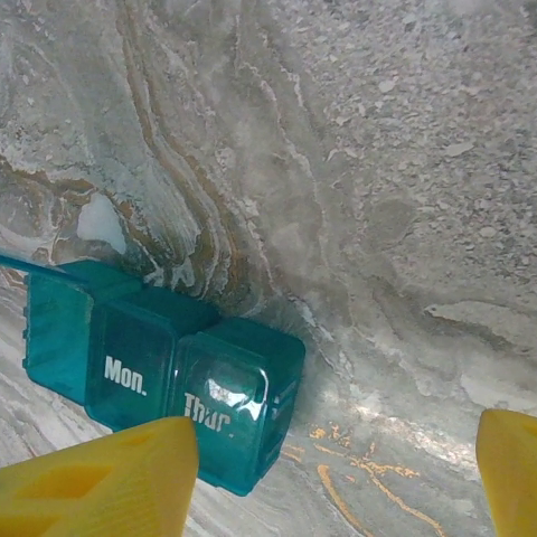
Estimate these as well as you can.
(1) Give the lateral move that would center the gripper on the teal pill box at [163, 375].
A: 45 millimeters to the left
B: 45 millimeters to the right
Solution: A
(2) What's the depth of the teal pill box at [163, 375] in this frame?
A: 36 millimeters
B: 114 millimeters
C: 64 millimeters
D: 202 millimeters
Solution: B
